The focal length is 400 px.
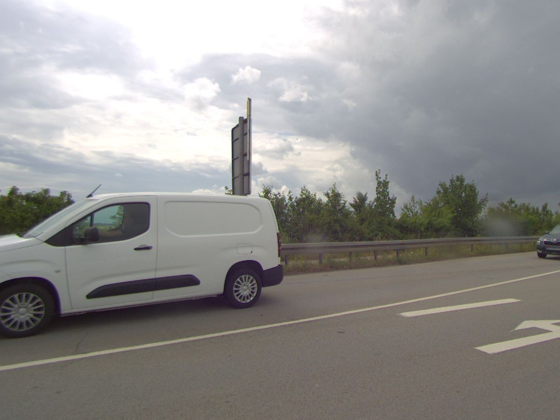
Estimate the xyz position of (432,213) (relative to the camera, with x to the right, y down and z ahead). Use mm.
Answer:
(10359, 227, 26853)

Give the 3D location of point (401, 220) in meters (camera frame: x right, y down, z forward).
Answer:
(7.05, 0.55, 23.00)

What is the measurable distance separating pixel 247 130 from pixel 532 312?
1131 centimetres

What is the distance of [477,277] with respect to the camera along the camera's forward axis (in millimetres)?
10406

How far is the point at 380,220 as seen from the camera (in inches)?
870

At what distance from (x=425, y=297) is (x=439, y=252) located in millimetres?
9495

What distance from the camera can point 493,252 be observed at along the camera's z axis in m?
18.4

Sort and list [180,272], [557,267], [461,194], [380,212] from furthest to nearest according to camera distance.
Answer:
[461,194]
[380,212]
[557,267]
[180,272]

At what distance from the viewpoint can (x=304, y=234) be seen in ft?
24.4

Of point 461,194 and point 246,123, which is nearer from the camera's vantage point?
point 246,123

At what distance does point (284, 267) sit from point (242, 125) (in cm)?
952

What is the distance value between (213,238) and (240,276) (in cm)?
79

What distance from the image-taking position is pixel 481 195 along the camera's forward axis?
27.7m

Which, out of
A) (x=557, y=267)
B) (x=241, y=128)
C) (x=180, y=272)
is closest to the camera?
(x=180, y=272)

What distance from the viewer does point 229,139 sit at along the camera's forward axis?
57.2 feet

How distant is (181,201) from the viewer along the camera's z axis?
6288 mm

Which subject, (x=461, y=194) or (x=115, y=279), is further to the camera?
(x=461, y=194)

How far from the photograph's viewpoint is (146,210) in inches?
237

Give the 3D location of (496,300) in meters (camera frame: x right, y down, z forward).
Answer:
(4.05, 1.63, 7.25)

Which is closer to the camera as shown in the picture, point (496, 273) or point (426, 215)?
point (496, 273)

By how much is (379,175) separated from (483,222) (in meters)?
9.36

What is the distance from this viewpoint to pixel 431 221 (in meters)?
23.9

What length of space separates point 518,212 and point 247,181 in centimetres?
2626
